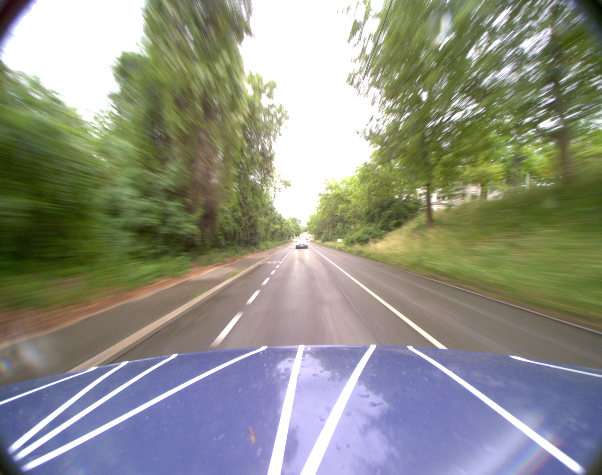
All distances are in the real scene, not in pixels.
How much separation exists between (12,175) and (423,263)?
12.6m

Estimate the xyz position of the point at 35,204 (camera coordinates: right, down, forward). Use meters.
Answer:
(-5.38, -0.71, 4.27)

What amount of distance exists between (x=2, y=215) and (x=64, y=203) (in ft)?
3.14

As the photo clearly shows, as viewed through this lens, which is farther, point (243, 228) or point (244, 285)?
point (243, 228)

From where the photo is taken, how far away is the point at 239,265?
12093mm

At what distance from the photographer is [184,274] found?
26.2 ft

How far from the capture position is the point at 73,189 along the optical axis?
14.0 feet

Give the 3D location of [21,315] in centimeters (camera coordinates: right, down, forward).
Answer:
(-487, 132, 367)

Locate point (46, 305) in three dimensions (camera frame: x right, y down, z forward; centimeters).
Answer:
(-498, 127, 411)

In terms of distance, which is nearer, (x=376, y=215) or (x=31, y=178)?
(x=31, y=178)

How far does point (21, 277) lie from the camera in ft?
14.4

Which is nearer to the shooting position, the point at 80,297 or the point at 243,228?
the point at 80,297

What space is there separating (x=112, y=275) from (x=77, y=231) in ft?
4.18

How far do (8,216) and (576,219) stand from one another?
48.2 ft

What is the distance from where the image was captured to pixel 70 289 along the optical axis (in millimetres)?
4824

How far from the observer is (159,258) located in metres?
8.20

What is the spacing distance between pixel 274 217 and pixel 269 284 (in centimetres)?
2159

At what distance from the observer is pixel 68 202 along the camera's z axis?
4.67 m

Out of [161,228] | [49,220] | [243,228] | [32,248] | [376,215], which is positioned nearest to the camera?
[49,220]

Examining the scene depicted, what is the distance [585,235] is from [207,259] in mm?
14109

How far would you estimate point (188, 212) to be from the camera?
884cm

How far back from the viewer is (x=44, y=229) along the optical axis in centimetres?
446

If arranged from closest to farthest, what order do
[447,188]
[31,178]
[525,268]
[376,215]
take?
1. [31,178]
2. [525,268]
3. [447,188]
4. [376,215]
